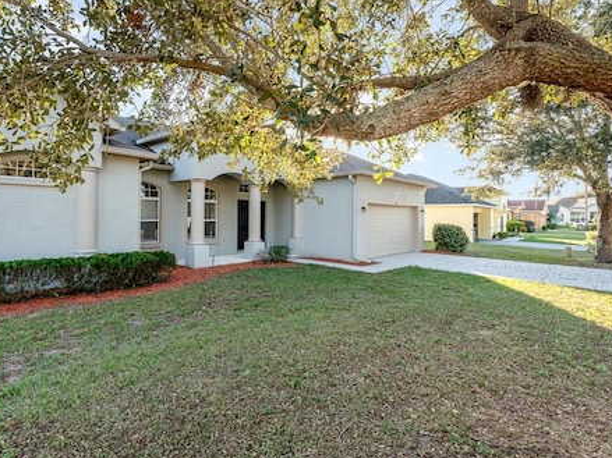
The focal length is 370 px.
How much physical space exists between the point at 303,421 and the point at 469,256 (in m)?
16.2

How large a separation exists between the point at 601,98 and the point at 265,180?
5469 mm

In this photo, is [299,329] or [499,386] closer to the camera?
[499,386]

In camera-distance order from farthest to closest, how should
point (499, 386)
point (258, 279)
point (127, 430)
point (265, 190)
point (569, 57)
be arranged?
point (258, 279)
point (265, 190)
point (499, 386)
point (127, 430)
point (569, 57)

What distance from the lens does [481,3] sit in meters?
3.62

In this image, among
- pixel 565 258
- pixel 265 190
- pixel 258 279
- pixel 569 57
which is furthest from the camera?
pixel 565 258

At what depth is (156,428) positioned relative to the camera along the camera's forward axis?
3447 mm

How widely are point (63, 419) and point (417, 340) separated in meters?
4.96

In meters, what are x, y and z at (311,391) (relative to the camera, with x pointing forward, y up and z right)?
(4.30, -1.86, 0.03)

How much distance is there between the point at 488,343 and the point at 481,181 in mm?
14923

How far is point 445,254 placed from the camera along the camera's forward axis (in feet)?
62.0

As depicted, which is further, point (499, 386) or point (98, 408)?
point (499, 386)

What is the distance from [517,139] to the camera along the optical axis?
16.7 m

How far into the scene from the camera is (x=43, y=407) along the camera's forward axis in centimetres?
370

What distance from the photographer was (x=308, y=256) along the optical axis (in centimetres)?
1625

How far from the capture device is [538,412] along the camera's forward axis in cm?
422

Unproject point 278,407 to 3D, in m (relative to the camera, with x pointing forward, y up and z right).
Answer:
(3.94, -1.88, -0.32)

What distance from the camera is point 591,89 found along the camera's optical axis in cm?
274

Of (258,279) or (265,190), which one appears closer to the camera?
(265,190)

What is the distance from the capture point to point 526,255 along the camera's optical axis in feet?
62.3

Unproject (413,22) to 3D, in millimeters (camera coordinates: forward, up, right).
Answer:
(5157, 2869, 1454)

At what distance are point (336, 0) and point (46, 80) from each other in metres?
3.99

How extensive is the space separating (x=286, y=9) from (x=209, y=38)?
112cm
